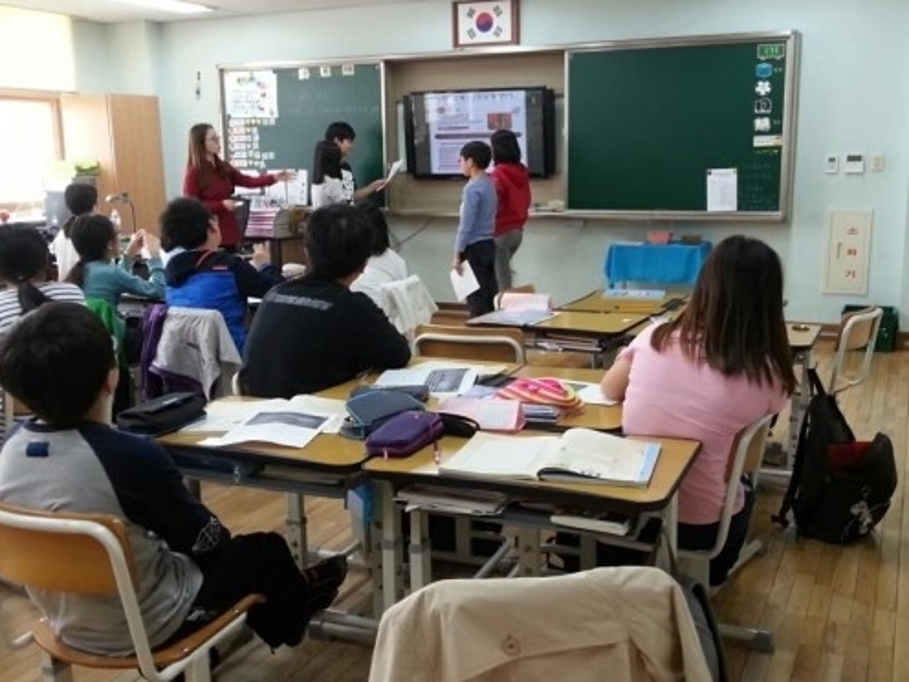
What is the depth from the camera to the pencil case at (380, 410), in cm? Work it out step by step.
Opposite edges: (341, 430), (414, 396)
Physical size parallel to the image plane ≈ 19.6 cm
Apparent size = √((414 - 341)² + (430 - 396)²) = 81 px
Focal length ≈ 950 px
Distance = focal length · physical size / apparent size = 950 · 19.6 / 81 = 229.9 cm
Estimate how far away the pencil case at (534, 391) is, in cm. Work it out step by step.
Opposite edges: (497, 392), (582, 403)
Physical size parallel to the image plane ≈ 22.5 cm
Apparent size = √((582 - 497)² + (403 - 392)²) = 86 px
Distance = focal length · physical size / apparent size = 950 · 22.5 / 86 = 248.5 cm
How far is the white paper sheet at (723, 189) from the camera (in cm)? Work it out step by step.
Opposite edges: (721, 168), (721, 212)
Physical size parallel to the image plane ≈ 30.7 cm
Apparent size = 212 - 168 = 44 px
Distance = focal length · physical size / apparent size = 950 · 30.7 / 44 = 662.8 cm
